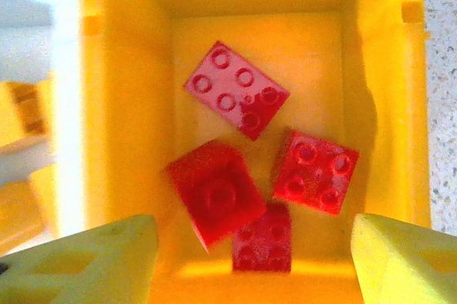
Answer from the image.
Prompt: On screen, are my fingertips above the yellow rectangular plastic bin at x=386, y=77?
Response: No.

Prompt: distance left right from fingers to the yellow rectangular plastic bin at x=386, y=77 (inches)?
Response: It comes to 2 inches right.

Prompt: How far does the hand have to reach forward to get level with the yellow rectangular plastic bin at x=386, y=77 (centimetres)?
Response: 4 centimetres.

